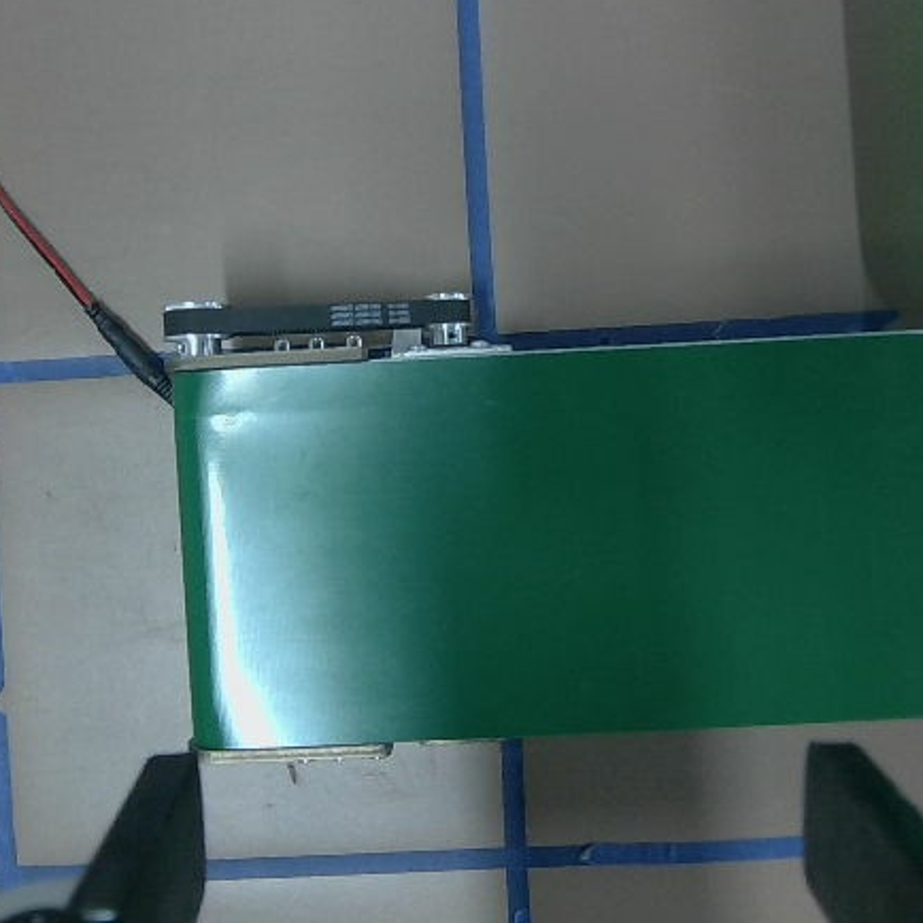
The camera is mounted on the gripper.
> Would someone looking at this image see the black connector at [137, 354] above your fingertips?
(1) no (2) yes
(2)
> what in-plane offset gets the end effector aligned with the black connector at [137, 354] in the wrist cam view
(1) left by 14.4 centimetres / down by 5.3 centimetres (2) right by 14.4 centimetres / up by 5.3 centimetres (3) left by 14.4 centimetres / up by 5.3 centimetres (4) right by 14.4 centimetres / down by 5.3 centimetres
(3)
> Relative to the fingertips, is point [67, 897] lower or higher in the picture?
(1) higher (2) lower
(2)
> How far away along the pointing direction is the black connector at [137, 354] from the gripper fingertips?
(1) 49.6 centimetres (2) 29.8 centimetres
(2)
